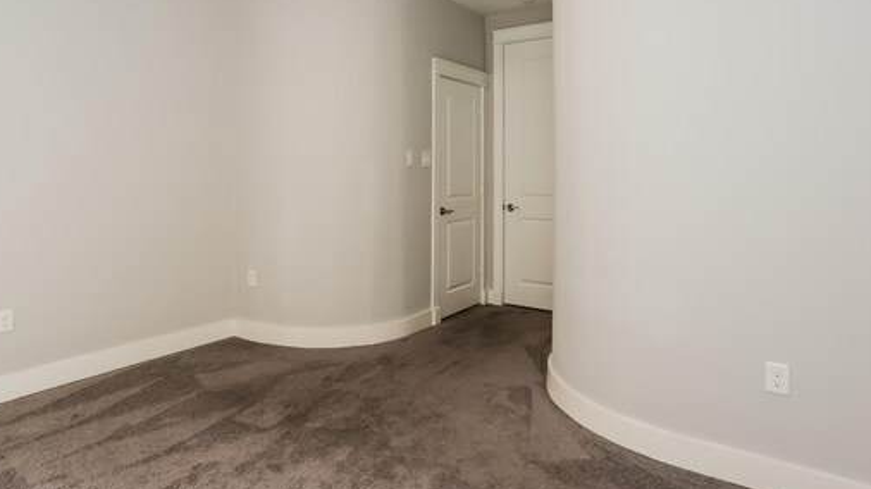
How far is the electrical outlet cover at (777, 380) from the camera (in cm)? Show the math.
Edge pixels: (776, 362), (776, 394)
Actual span ≈ 12.4 cm
Apparent span = 394 - 362 = 32 px
Focal length ≈ 580 px
Depth = focal length × actual span / apparent span = 580 × 12.4 / 32 = 224.8 cm
